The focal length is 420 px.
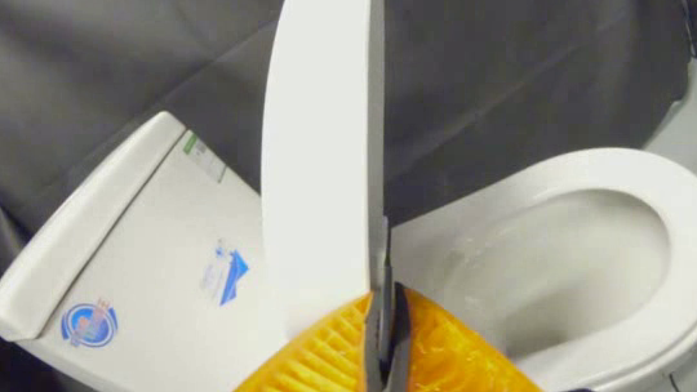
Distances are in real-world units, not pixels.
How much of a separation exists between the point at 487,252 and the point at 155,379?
1.204ft

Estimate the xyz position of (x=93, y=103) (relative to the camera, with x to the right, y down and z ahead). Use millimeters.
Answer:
(-416, -149, 580)

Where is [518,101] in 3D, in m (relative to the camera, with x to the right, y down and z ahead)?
(0.316, -0.197, 0.725)

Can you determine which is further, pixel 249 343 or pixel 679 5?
pixel 679 5

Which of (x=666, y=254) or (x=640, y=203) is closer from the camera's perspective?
(x=666, y=254)

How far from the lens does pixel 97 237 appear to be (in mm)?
299

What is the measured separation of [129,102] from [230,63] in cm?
18.1

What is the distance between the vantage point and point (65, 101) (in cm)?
56.4

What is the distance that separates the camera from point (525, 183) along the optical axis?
1.452 feet

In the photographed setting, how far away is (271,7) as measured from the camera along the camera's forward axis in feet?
1.866

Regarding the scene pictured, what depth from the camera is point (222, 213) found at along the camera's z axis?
1.471 feet

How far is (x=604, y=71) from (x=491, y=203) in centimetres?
54.1

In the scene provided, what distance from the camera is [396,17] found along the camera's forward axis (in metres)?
0.609

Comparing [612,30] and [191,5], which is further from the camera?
[612,30]

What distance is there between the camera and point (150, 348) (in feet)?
0.961

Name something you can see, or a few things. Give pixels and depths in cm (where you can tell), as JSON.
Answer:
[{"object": "black cloth wall", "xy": [72, 36], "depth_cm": 52.0}, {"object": "bowl", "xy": [564, 268], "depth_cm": 42.5}, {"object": "tank", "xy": [137, 255], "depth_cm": 32.9}, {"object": "white toilet lid", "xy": [325, 139], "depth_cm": 12.5}, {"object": "seat ring", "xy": [693, 255]}]

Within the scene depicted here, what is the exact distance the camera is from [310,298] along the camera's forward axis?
13.4cm

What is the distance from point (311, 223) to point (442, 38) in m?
0.618
